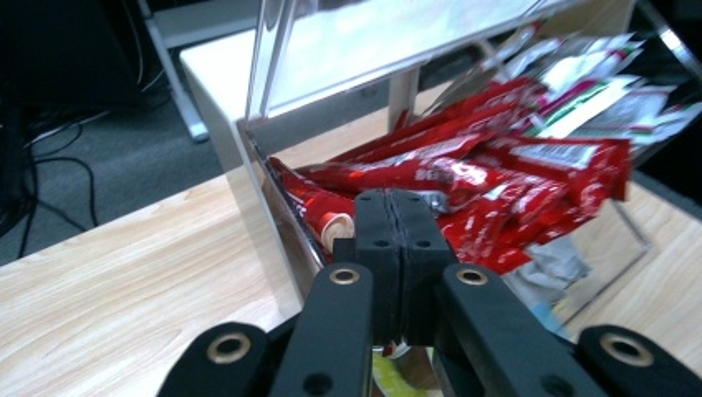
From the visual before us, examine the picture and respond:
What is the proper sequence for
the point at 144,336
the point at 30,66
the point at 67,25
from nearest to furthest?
the point at 144,336
the point at 67,25
the point at 30,66

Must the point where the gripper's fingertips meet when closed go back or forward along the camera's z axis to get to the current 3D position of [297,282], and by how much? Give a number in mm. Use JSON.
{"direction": "forward", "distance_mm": 54}

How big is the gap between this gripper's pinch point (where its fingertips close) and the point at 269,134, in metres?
0.07

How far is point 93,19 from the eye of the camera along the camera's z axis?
3.917 ft

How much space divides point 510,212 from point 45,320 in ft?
1.37

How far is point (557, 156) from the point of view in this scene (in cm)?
14.6

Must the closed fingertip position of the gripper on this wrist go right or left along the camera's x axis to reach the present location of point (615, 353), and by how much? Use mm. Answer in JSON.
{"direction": "right", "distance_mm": 31}

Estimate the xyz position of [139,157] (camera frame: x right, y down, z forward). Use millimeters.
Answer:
(-860, -167, 1454)

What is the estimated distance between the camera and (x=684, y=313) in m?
0.34

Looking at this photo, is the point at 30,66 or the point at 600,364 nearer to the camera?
the point at 600,364

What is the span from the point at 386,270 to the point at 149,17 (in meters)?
1.74

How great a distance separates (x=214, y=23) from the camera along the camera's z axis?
5.275 feet

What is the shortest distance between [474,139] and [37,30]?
1693 millimetres

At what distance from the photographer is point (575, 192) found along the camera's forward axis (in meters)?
0.14

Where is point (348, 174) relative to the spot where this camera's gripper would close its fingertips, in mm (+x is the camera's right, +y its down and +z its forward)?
(-11, -18, 42)

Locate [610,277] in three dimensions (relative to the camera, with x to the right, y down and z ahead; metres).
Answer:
(0.201, 0.061, 0.277)

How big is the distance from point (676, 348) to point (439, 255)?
37.4 cm

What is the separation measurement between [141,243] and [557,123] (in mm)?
408

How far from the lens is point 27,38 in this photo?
128.8cm

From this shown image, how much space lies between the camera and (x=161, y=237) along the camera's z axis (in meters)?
0.40

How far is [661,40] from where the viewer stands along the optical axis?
0.23 meters

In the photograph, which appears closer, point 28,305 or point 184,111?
point 28,305

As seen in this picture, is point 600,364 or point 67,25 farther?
point 67,25

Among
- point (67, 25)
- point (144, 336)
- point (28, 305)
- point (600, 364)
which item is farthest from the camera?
point (67, 25)

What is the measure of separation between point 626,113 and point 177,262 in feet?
1.31

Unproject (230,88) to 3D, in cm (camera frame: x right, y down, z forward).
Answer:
(-4.5, -4.2, 13.5)

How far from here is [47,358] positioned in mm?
314
